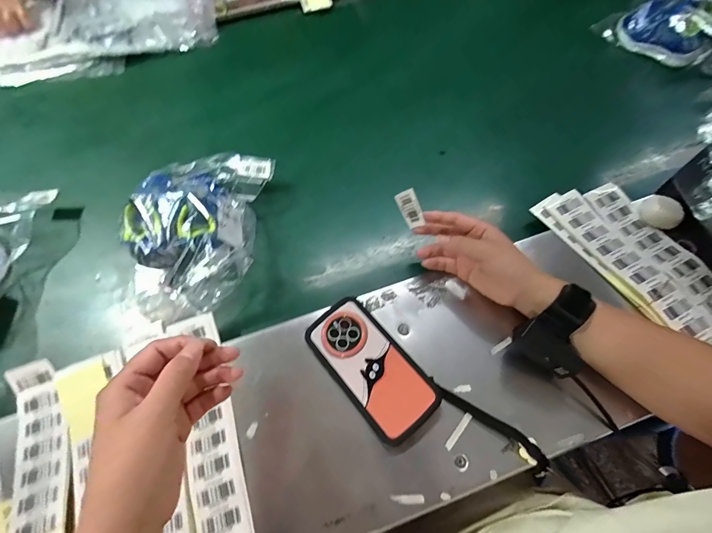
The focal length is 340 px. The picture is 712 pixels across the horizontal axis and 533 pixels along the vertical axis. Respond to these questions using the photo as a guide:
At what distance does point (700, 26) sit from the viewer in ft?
2.050

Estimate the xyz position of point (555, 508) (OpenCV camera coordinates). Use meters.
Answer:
(0.216, 0.263, 0.374)

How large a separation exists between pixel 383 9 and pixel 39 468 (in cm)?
116.8

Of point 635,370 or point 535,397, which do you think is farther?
point 535,397

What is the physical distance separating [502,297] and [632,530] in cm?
22.6

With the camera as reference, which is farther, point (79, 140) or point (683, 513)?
point (79, 140)

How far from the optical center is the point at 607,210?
1.602ft

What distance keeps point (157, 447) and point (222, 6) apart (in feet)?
3.226

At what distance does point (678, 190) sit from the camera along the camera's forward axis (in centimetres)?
43.9

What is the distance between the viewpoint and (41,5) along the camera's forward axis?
0.847 m

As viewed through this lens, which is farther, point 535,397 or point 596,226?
point 596,226

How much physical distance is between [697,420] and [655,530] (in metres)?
0.141

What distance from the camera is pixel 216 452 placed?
37.1 cm

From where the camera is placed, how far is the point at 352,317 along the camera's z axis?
1.381 ft

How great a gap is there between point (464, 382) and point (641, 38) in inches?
32.21

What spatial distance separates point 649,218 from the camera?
18.34 inches

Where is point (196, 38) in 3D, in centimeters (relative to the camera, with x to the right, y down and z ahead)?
(-36.1, -51.5, 77.8)

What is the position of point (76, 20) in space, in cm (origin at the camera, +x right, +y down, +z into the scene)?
(-61.0, -53.7, 75.1)

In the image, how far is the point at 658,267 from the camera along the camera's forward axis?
43.9 cm

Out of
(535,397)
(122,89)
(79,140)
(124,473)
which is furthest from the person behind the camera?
(122,89)

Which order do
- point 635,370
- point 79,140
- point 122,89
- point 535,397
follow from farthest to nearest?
point 122,89
point 79,140
point 535,397
point 635,370

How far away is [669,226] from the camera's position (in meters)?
0.463

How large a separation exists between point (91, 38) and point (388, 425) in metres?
0.963
